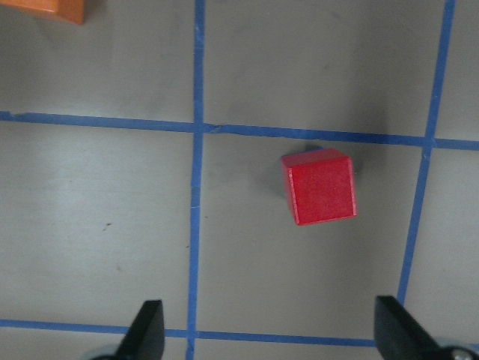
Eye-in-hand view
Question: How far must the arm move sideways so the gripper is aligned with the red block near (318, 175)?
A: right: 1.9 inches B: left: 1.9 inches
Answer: A

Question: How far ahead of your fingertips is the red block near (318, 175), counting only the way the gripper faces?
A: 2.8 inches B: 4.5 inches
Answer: B

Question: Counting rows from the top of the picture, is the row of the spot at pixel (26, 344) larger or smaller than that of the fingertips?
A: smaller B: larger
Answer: B

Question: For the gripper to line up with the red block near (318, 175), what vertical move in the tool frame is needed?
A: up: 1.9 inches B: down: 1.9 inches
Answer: A

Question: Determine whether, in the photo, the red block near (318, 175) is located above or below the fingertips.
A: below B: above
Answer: B

